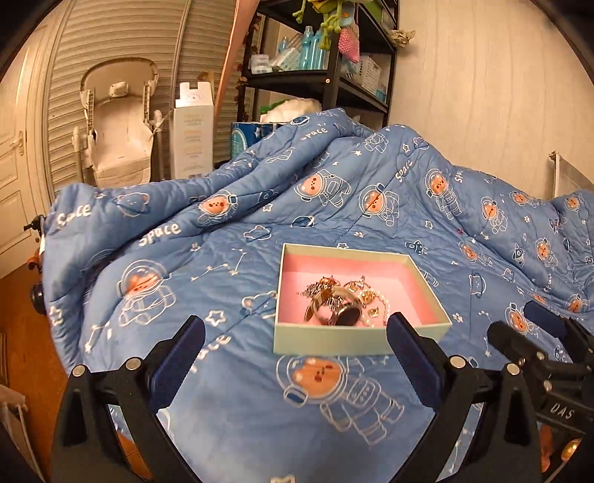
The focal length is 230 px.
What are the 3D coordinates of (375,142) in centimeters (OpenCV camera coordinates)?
(18.2, -25.0, 46.2)

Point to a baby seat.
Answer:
(119, 122)

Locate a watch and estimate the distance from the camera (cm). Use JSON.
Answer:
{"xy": [343, 314], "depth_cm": 23.8}

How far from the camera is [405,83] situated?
1.041m

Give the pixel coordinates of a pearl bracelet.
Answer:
(384, 306)

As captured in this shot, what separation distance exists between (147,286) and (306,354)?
0.213 metres

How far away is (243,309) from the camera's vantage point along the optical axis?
0.263m

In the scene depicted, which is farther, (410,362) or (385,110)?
(385,110)

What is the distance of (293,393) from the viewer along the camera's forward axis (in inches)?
7.03

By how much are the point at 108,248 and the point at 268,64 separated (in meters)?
0.989

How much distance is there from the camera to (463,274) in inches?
14.74

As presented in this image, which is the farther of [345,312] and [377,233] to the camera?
[377,233]

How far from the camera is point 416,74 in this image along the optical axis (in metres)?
0.967

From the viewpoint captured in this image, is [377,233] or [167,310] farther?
[377,233]

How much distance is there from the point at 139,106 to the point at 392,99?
1555mm

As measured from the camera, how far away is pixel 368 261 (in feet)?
1.111

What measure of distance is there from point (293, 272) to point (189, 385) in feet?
0.735

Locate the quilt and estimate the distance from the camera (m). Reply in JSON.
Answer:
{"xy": [223, 260], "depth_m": 0.332}

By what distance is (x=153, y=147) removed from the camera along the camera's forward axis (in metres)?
0.993

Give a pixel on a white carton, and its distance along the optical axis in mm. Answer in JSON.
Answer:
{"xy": [193, 137], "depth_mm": 537}

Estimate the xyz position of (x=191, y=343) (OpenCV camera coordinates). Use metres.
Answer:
(-0.049, 0.044, 0.093)

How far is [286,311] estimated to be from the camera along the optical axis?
0.277 meters
